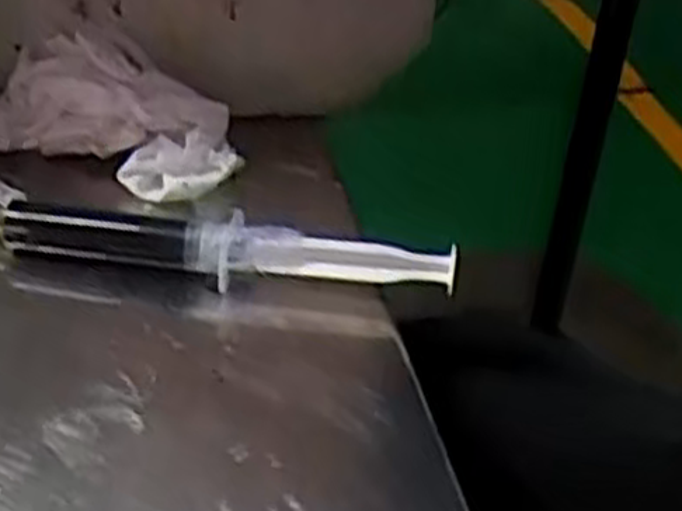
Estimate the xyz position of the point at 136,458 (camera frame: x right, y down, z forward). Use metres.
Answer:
(-0.056, 0.055, 0.299)

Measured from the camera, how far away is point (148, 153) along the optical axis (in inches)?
15.72

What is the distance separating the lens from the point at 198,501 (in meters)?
0.287

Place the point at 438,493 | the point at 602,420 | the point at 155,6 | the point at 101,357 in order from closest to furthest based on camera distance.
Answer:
the point at 438,493 < the point at 101,357 < the point at 602,420 < the point at 155,6

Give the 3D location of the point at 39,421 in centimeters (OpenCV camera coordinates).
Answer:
(-8.4, 4.7, 30.6)

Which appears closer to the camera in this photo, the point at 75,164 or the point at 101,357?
the point at 101,357

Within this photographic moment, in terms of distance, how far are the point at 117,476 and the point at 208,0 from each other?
0.646ft

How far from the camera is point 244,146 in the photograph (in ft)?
1.384

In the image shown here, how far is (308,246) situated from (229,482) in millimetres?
91

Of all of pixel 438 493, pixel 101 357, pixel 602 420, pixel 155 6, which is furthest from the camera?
pixel 155 6

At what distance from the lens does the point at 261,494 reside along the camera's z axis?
29.0 centimetres

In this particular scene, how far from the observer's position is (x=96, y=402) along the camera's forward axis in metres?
0.312

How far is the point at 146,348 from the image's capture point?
331 millimetres

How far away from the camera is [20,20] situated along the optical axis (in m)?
0.402

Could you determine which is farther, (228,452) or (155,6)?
(155,6)

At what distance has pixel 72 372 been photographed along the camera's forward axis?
1.057ft

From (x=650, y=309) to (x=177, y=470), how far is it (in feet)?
3.872

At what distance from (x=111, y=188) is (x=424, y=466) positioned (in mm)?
170

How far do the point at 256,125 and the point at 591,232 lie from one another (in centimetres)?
94.8

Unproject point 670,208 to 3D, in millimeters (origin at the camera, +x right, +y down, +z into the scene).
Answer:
(411, -59, 1372)

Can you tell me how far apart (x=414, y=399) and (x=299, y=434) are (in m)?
0.040

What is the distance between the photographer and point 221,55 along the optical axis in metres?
0.428

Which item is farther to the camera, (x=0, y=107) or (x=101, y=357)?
(x=0, y=107)
